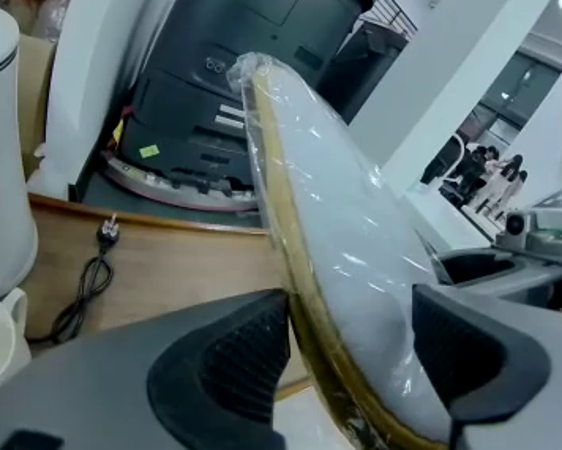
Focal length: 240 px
### Tell me the distance between the camera and pixel <313, 371>. (Unit: centimetres)
9.5

### Is the distance from the camera to pixel <531, 97> smaller than the distance from the camera to pixel <319, 367>?
no

### Depth reading at pixel <517, 269> (centimetres)?
10.3

